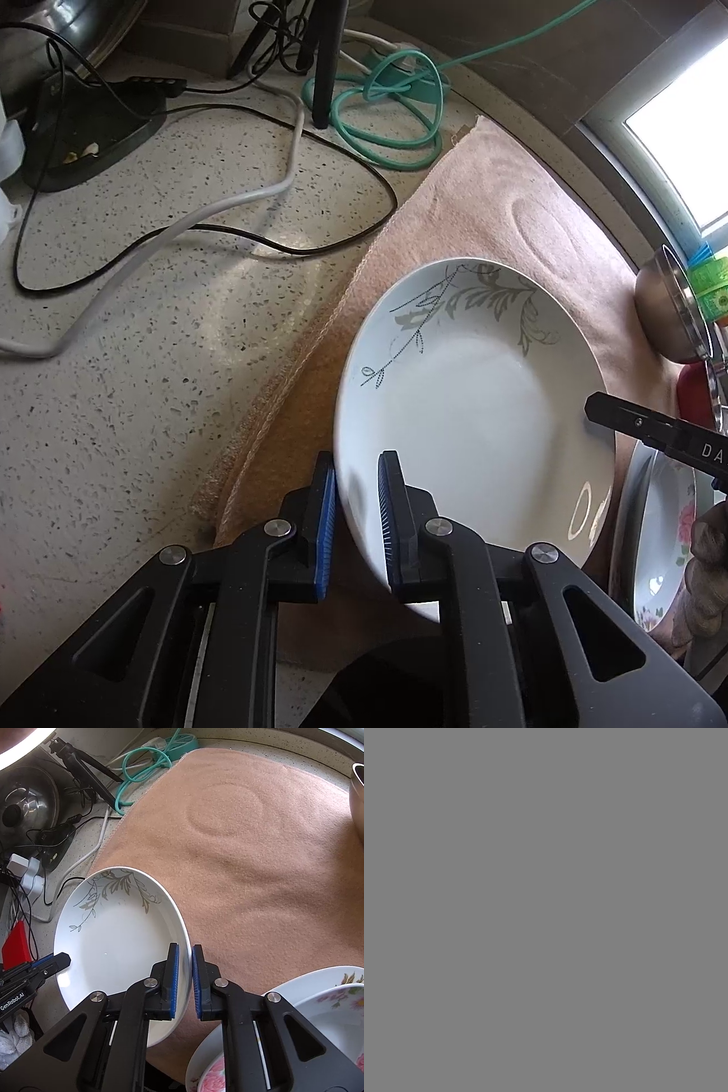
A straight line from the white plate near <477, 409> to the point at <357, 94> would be 0.340 m long.
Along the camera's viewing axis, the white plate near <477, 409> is 0.170 m out.
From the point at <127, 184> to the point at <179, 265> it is 0.086 m.
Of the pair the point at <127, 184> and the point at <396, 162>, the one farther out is the point at <396, 162>.
